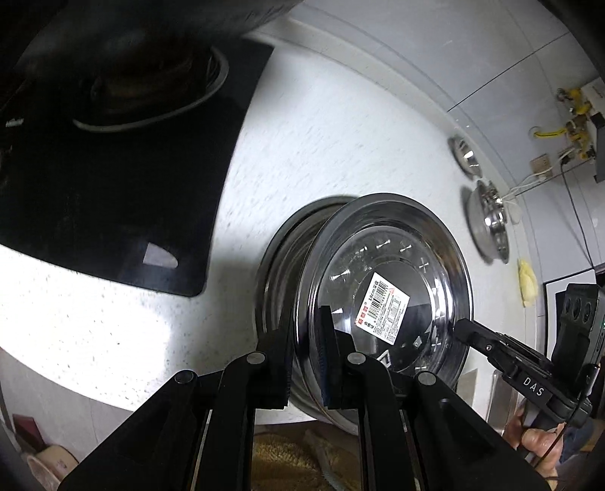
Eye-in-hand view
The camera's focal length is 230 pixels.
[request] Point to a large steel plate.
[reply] (397, 272)
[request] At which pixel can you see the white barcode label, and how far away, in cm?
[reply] (383, 308), 13.0 cm
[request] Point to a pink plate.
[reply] Not in frame.
